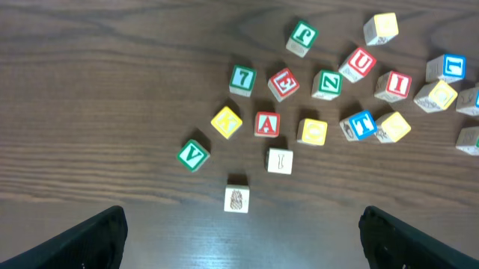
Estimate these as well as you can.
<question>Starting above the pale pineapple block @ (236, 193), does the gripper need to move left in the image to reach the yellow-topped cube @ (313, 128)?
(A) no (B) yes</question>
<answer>A</answer>
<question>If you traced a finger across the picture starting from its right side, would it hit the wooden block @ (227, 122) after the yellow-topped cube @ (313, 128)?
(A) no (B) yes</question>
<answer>B</answer>
